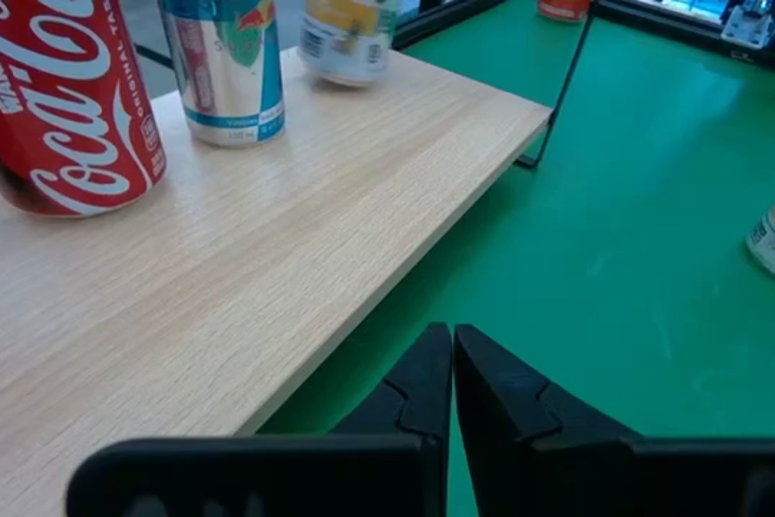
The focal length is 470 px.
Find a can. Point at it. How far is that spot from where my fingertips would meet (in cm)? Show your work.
Where the fingertips would meet: pixel (450, 344), depth ≈ 11.0 cm
Can: pixel (223, 36), depth ≈ 21.2 cm
Ahead = object depth − fingertip depth = 21.2 − 11.0 = 10.2 cm
Right of the fingertips ≈ -9.5 cm
Down from the fingertips ≈ -12.4 cm
Straight-line distance = √(ahead² + right² + down²) = √(10.2² + (-9.5)² + (-12.4)²) = 18.7 cm
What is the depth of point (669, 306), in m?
0.28
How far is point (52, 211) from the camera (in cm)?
18.9
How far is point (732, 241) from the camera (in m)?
0.33
